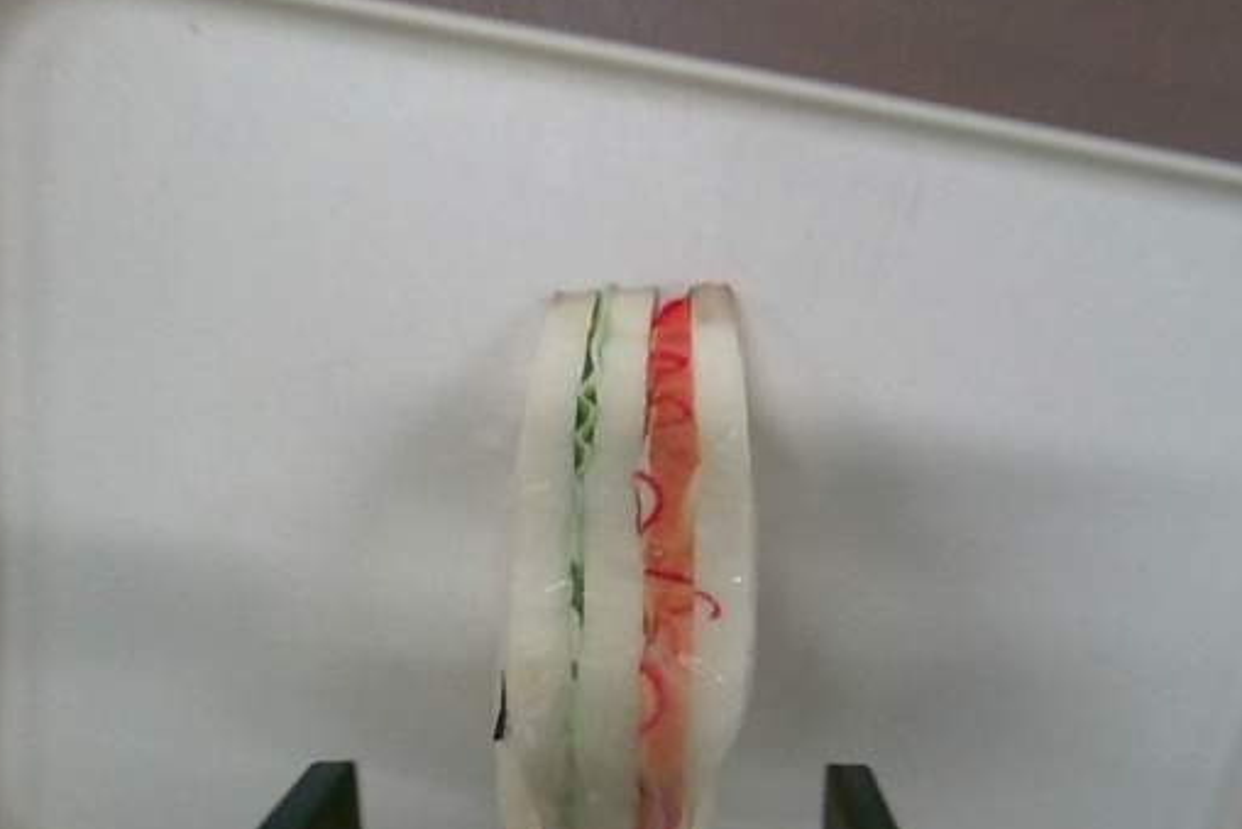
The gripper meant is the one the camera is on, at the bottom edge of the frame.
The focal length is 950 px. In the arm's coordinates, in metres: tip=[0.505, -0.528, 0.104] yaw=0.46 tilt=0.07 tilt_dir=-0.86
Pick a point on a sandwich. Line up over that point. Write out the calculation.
Sandwich: pixel (624, 600)
Going straight down, the gripper lands at: (601, 763)
Offset right in the picture ≈ 0.004 m
Offset up in the picture ≈ 0.025 m
Picture right, in the arm's axes = (cos(yaw), sin(yaw)) = (cos(0.46), sin(0.46)) = (0.896, 0.444)
Picture up, in the arm's axes = (-sin(yaw), cos(yaw)) = (-0.444, 0.896)
Move = offset right × picture right + offset up × picture up = 0.004 × (0.896, 0.444) + 0.025 × (-0.444, 0.896) = (-0.008, 0.024) m
New position = tip + move = (0.505, -0.528) + (-0.008, 0.024) = (0.497, -0.504) m
Distance to move = √((-0.008)² + 0.024²) = 0.025 m
Already lined up (within 0.02 m)? 0.025 ≥ 0.02, so no
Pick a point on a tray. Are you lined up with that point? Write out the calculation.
Tray: pixel (248, 380)
Going straight down, the gripper lands at: (601, 763)
Offset right in the picture ≈ -0.095 m
Offset up in the picture ≈ 0.059 m
Picture right, in the arm's axes = (cos(yaw), sin(yaw)) = (cos(0.46), sin(0.46)) = (0.896, 0.444)
Picture up, in the arm's axes = (-sin(yaw), cos(yaw)) = (-0.444, 0.896)
Move = offset right × picture right + offset up × picture up = -0.095 × (0.896, 0.444) + 0.059 × (-0.444, 0.896) = (-0.111, 0.011) m
New position = tip + move = (0.505, -0.528) + (-0.111, 0.011) = (0.394, -0.517) m
Distance to move = √((-0.111)² + 0.011²) = 0.112 m
Lined up (within 0.02 m)? 0.112 ≥ 0.02, so no
